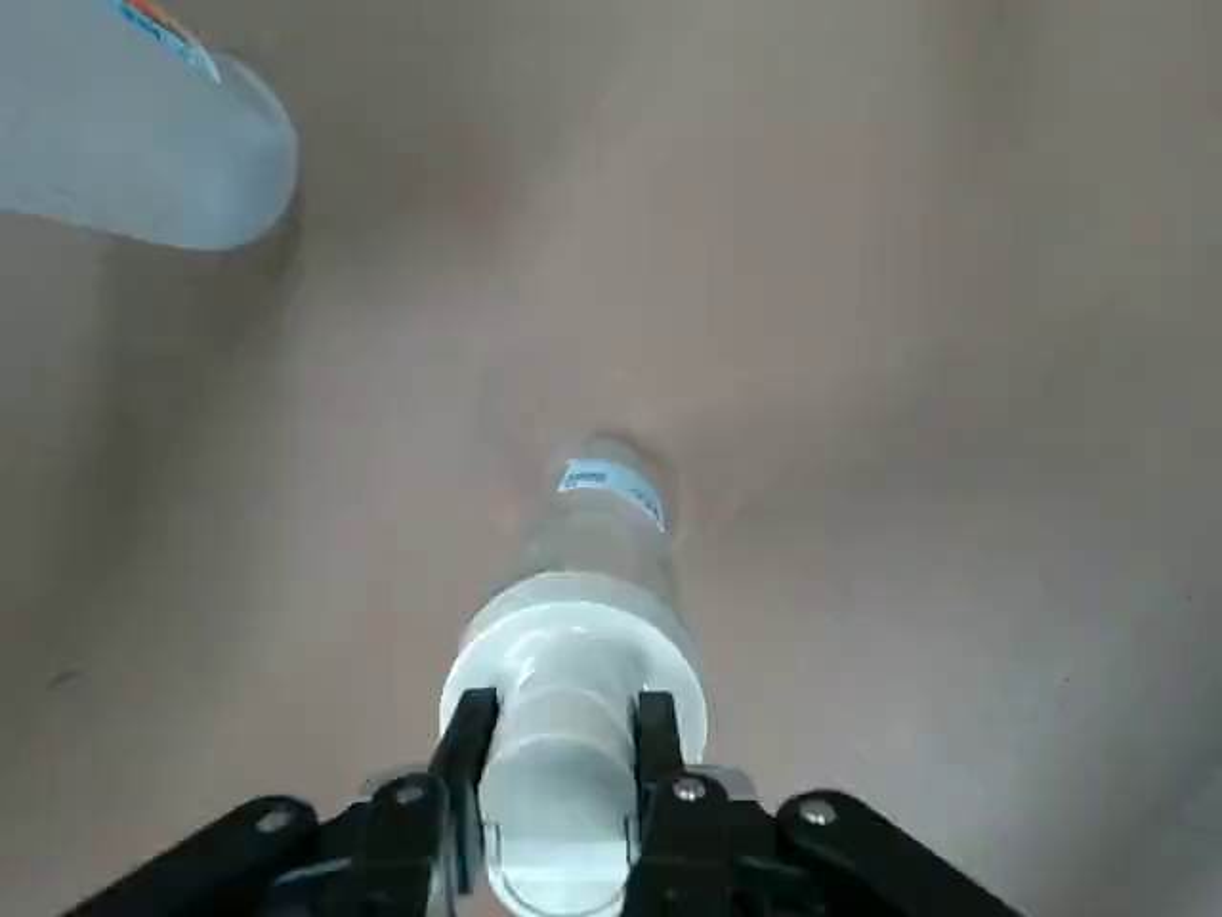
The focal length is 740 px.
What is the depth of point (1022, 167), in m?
0.36
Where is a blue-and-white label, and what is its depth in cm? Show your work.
Pixel: (587, 472)
Edges: (568, 470), (661, 505)
Apparent size = sqrt((661 - 568)^2 + (505 - 470)^2) = 99 px
Physical size: about 4.2 cm
Distance = focal length * physical size / apparent size = 740 * 4.2 / 99 = 31.4 cm
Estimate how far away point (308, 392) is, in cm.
36.6
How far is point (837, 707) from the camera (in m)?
0.41
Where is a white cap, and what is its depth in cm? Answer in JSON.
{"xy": [569, 644], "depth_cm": 15.3}
